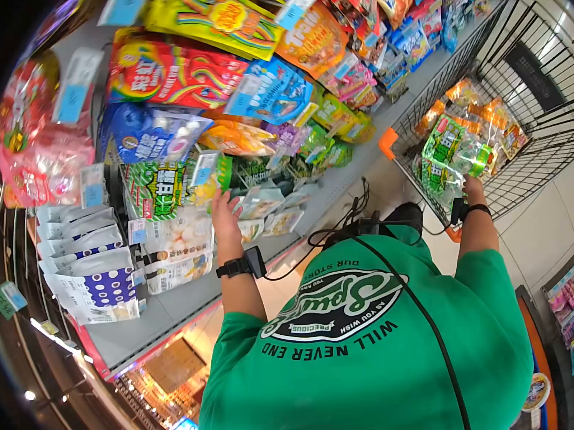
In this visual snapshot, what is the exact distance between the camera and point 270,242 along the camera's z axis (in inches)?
51.84

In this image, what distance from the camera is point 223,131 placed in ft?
1.62

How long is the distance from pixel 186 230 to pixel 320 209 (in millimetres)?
913

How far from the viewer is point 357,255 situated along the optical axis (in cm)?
39.3

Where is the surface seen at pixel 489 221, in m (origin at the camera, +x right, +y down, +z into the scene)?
(0.438, 0.011, 0.328)

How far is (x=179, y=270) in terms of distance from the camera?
75.0 centimetres

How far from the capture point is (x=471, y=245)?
0.32m

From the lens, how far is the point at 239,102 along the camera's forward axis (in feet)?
1.12

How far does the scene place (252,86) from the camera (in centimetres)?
32.7

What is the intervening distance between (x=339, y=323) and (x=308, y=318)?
4.8 cm

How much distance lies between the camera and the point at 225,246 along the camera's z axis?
498 millimetres

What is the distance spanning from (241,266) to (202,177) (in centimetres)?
21.0

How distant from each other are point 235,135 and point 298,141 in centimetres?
34.1

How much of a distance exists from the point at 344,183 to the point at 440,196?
0.67 metres

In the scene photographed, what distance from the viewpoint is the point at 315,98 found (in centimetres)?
71.2

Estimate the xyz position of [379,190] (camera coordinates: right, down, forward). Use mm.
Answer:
(547, -147, 1231)

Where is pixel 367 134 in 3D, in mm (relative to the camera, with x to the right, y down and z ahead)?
(408, -424, 1034)
